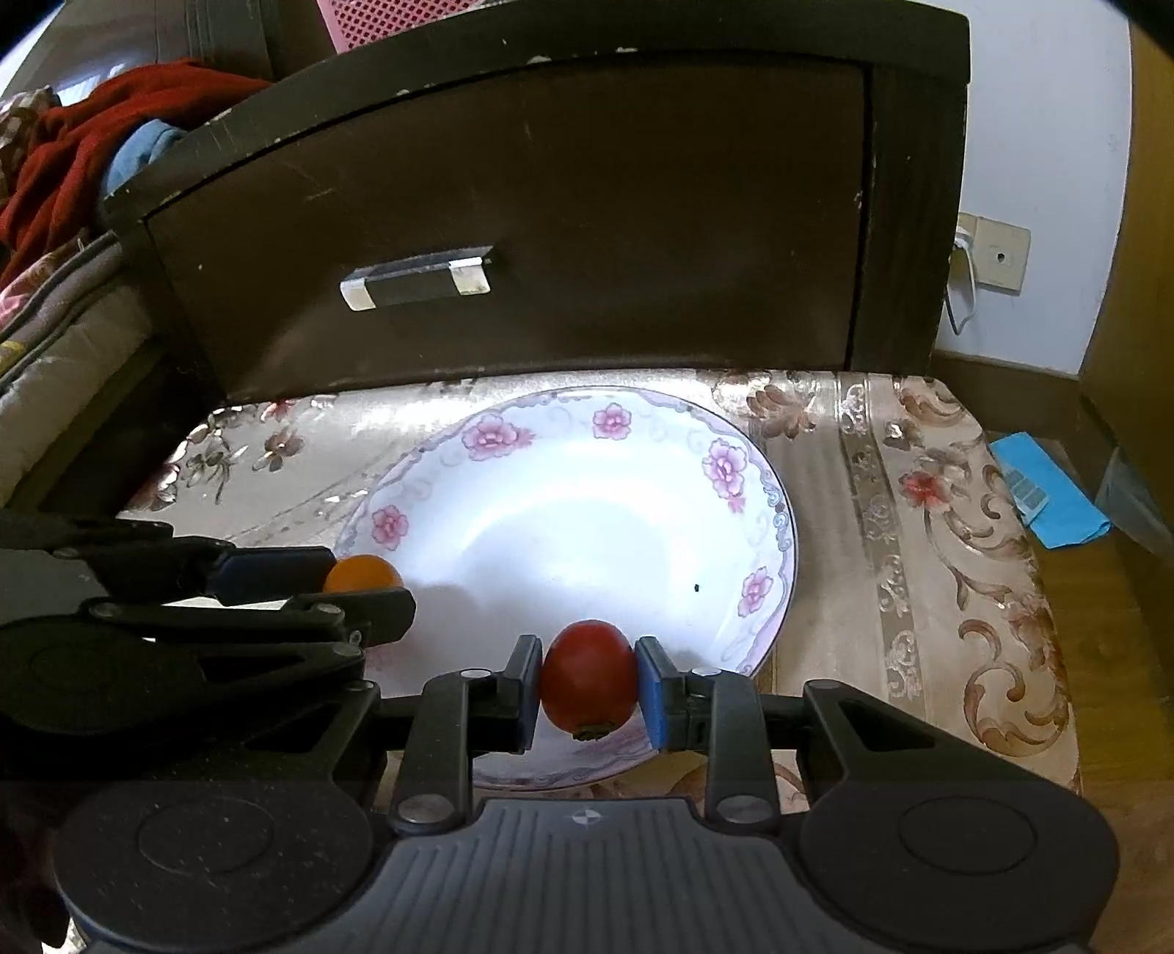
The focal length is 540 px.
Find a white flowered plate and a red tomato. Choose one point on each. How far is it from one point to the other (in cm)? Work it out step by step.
White flowered plate: at (625, 508), depth: about 22.4 cm
Red tomato: at (588, 667), depth: about 12.7 cm
Gap across the image: about 4.2 cm
Depth gap = 22.4 - 12.7 = 9.7 cm
Straight-line distance = sqrt(gap across the image^2 + depth gap^2) = sqrt(4.2^2 + 9.7^2) = 10.6 cm
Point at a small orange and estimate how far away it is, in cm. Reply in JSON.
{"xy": [365, 571], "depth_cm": 17.3}
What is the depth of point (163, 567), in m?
0.122
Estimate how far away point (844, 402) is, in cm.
24.5
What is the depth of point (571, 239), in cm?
23.3
